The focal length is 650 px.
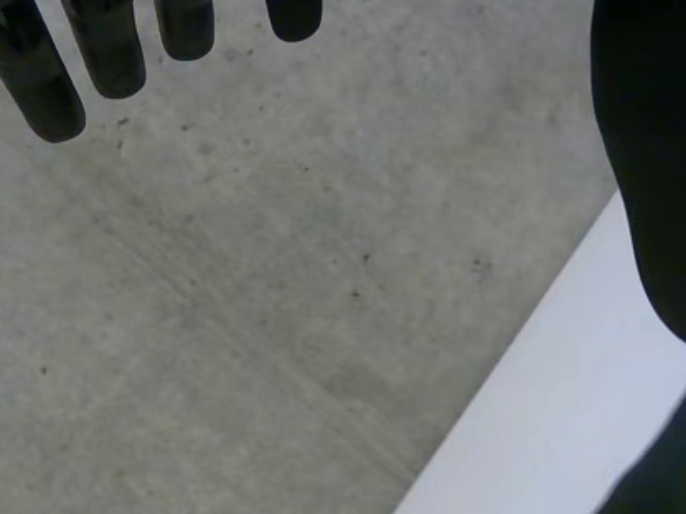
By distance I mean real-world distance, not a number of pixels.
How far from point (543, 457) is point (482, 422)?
131 mm

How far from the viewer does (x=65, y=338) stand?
1.777 feet

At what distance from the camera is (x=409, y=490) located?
592mm

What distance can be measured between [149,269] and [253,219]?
108 millimetres

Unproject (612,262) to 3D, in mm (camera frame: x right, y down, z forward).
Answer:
(241, 6, 591)

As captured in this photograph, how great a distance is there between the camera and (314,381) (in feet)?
1.95

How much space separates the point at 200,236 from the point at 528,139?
0.38m

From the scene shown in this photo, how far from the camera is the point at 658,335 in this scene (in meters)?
0.43

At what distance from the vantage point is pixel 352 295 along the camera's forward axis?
625 mm

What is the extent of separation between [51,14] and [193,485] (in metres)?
0.46

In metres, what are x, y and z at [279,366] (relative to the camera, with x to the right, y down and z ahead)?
(-0.059, 0.101, 0.588)

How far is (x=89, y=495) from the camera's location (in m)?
0.52

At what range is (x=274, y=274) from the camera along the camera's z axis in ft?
2.00

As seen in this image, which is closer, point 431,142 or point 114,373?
point 114,373

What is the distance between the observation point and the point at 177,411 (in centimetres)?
55.3

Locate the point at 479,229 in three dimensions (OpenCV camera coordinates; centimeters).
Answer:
(14.0, -2.8, 68.1)

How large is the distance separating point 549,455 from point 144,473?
0.33 meters

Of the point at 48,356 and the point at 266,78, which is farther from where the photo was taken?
the point at 266,78

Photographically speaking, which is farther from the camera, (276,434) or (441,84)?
(441,84)

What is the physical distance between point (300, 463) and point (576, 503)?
0.27 m

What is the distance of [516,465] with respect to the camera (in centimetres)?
45.9
